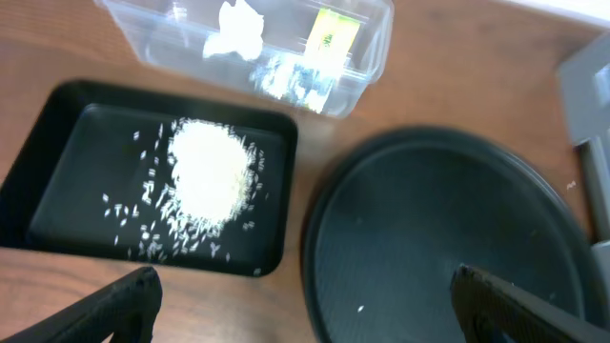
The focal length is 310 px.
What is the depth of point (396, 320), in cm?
32.9
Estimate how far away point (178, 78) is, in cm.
40.9
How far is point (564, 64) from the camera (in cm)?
50.5
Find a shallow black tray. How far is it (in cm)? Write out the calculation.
Location: (79, 163)
Endpoints: (137, 260), (157, 93)
Apparent size = √((157 - 137)² + (260 - 93)²) = 168 px
Real size ≈ 18.7 cm
Distance = focal length × real size / apparent size = 310 × 18.7 / 168 = 34.5 cm
